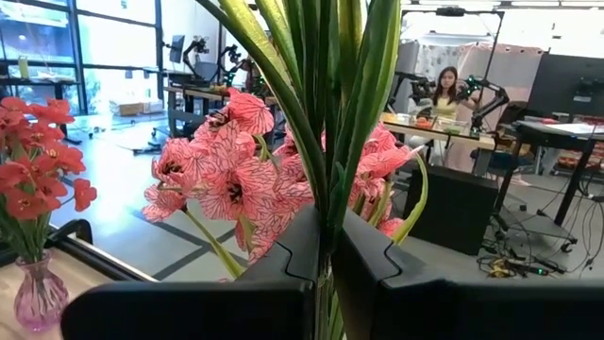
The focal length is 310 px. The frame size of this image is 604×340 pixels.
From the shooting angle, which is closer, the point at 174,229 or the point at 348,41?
the point at 348,41

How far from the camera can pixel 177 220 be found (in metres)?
2.43

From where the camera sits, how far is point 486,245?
97.77 inches

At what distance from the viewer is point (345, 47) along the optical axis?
0.09m

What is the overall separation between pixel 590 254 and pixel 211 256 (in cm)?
307.8

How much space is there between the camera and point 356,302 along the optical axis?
0.07m

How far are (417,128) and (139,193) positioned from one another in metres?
2.57

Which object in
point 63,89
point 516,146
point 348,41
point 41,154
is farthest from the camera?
point 63,89

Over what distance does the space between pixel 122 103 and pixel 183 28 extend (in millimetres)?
1473

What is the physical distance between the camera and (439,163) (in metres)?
2.79

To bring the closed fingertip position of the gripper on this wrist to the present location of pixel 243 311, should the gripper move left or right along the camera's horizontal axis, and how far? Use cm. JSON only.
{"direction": "left", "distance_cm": 1.7}

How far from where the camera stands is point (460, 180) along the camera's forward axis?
7.474 ft

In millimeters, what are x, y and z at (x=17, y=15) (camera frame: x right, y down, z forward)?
(-3265, -1745, 3512)

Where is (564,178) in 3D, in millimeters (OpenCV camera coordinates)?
(3636, 151, 4166)

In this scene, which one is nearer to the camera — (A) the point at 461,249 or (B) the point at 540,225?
(A) the point at 461,249

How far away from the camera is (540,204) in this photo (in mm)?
3268

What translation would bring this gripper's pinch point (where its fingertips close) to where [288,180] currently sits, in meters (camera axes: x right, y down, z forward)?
(-0.016, -0.012, 0.026)

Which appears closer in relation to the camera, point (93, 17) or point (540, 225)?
point (540, 225)

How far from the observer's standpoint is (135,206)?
8.471ft

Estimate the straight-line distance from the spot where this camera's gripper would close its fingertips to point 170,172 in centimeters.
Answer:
8.1

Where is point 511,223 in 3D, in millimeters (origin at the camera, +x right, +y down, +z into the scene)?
(1866, 496, 2677)

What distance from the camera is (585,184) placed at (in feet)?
8.30

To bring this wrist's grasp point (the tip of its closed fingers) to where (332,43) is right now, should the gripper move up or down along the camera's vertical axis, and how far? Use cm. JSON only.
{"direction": "up", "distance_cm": 5.5}

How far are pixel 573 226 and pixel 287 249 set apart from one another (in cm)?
398.6

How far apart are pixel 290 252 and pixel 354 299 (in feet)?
0.07

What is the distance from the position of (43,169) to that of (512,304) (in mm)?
422

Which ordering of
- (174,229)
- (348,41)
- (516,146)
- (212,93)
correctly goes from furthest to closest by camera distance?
(212,93) > (516,146) > (174,229) > (348,41)
